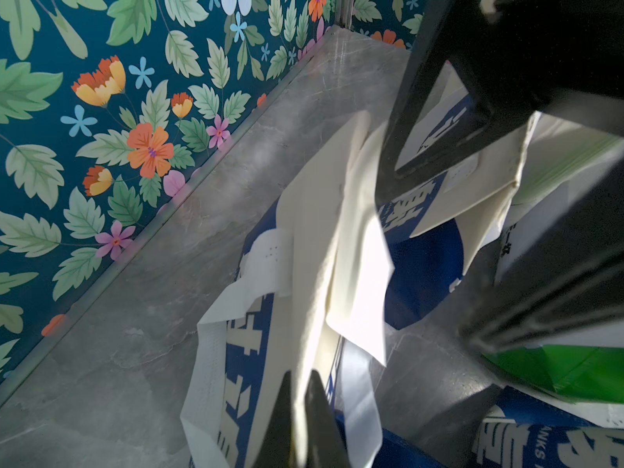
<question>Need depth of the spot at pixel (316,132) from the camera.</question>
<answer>roughly 51.8 centimeters</answer>
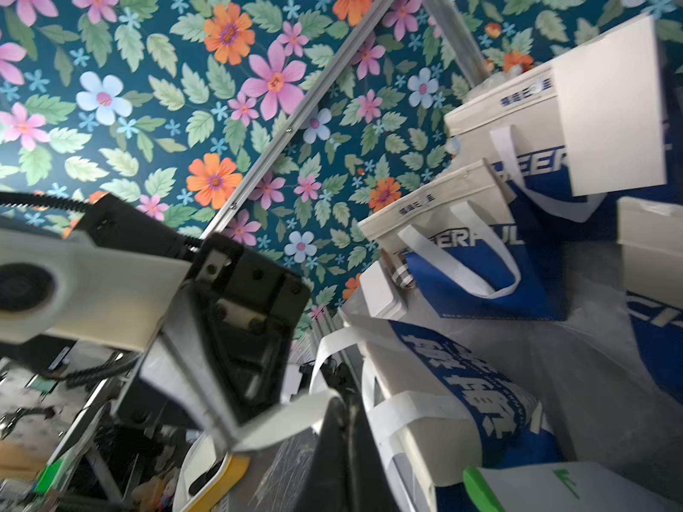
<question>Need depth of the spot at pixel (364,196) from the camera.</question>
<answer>roughly 80.6 centimeters</answer>
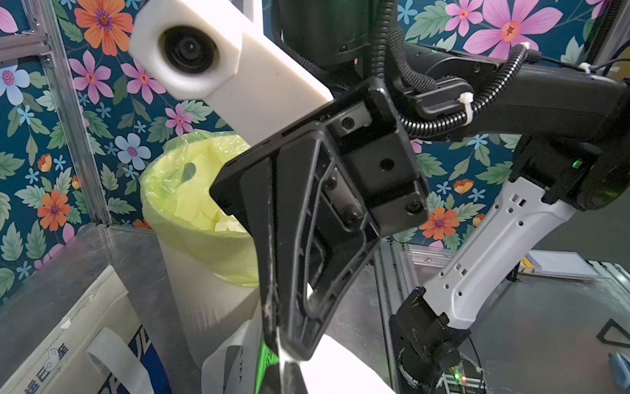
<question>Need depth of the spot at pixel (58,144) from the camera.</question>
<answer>roughly 65.9 centimeters</answer>
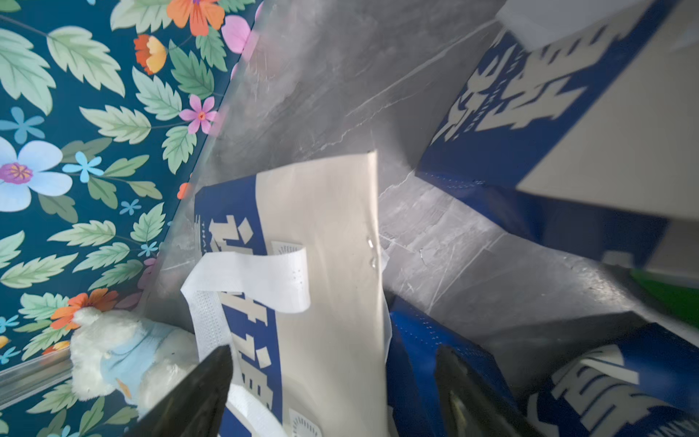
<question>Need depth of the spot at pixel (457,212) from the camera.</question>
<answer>roughly 26.0 centimeters</answer>
